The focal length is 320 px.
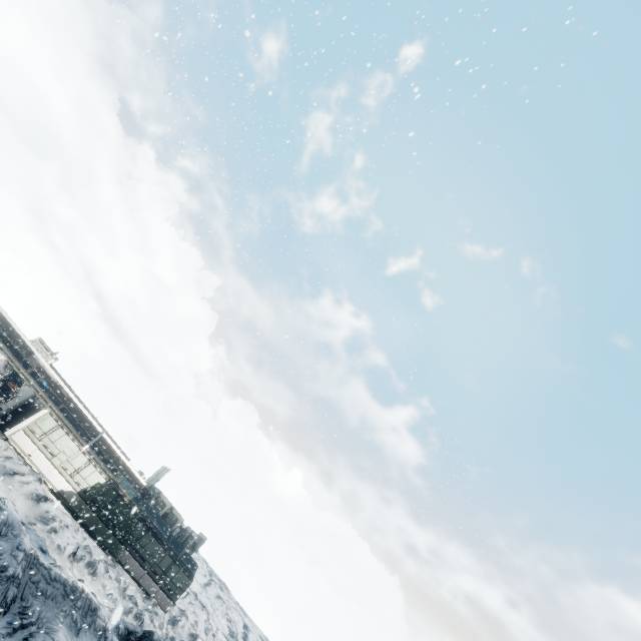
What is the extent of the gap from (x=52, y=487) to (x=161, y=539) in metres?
9.04

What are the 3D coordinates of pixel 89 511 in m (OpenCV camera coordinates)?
(-17.41, 14.39, 24.17)

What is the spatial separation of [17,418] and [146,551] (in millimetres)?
14128

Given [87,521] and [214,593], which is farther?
[214,593]

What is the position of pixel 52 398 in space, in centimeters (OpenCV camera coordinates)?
(-2640, 765, 3158)

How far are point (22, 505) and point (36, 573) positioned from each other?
10644mm

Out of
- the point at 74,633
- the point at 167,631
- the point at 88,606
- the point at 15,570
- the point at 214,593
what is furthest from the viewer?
the point at 214,593

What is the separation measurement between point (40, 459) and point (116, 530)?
7.82 m

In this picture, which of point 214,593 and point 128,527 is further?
point 214,593

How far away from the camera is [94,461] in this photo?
83.1 ft

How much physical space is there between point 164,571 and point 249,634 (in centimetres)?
3119

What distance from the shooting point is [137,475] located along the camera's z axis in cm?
2900

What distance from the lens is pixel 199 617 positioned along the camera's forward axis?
33031 millimetres

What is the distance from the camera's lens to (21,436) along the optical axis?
2303cm

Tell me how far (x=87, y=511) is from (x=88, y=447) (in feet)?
15.1

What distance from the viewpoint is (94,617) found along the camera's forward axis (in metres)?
12.8

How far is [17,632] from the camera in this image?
9.55 metres

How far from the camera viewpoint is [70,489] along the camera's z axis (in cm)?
2386

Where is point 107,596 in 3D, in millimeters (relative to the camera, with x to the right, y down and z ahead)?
(-13323, 17273, 20062)

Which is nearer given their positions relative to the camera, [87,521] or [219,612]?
[87,521]

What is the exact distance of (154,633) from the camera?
1634cm

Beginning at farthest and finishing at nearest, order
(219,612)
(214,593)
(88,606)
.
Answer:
1. (214,593)
2. (219,612)
3. (88,606)

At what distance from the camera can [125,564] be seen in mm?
24625
